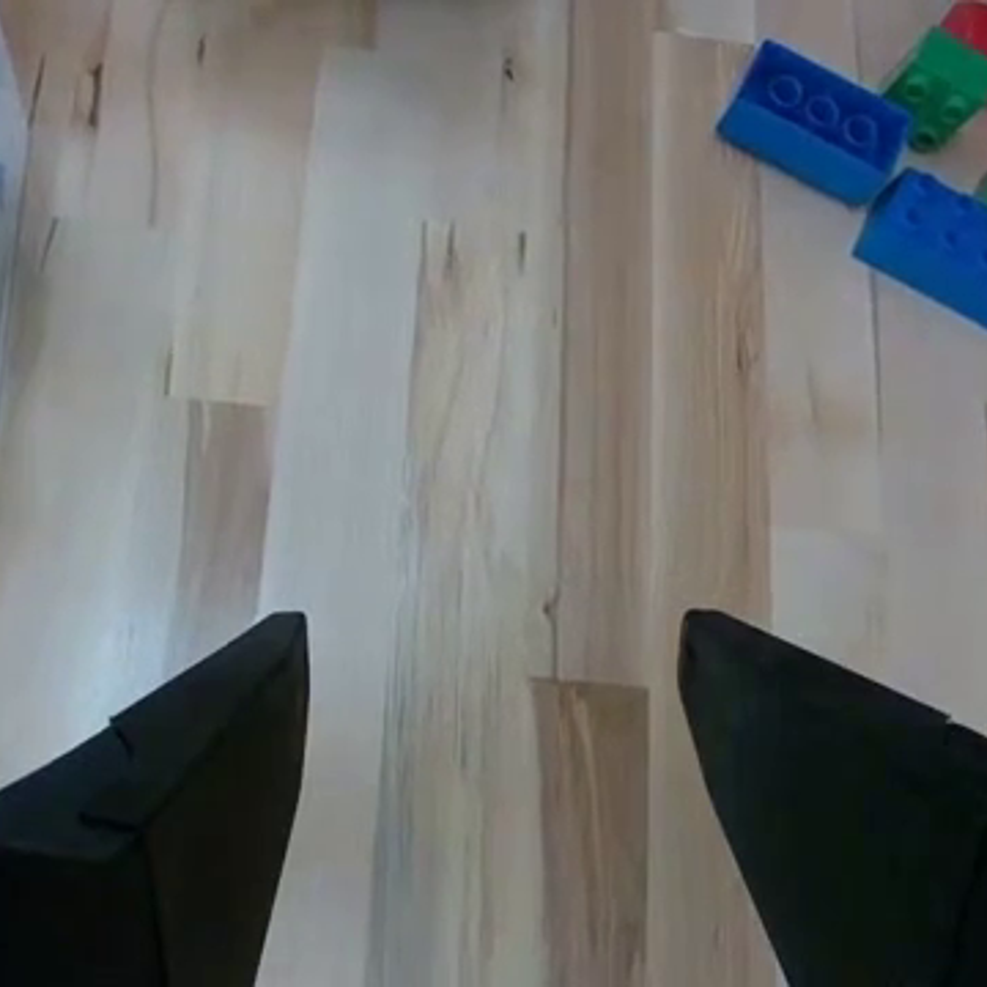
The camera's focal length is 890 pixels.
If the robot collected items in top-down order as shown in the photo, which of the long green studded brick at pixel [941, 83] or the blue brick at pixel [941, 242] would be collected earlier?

the long green studded brick

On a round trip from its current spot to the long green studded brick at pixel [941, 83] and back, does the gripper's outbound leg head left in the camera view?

no

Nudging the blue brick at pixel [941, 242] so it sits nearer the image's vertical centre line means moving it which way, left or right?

left

